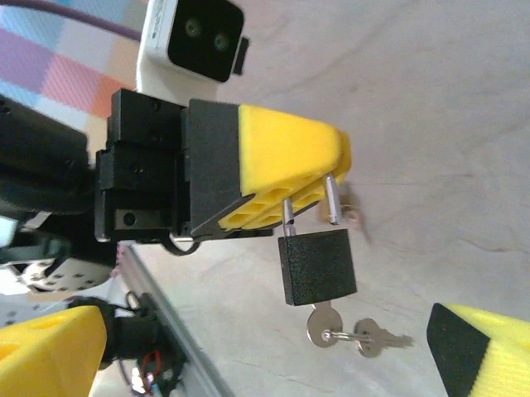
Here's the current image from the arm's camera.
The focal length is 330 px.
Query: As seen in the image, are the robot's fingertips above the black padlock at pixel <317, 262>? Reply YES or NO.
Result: NO
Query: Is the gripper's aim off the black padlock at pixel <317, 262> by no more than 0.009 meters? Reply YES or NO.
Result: NO
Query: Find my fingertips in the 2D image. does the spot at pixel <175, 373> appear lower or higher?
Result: lower
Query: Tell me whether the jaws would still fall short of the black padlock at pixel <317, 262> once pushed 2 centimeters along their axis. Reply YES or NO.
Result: YES
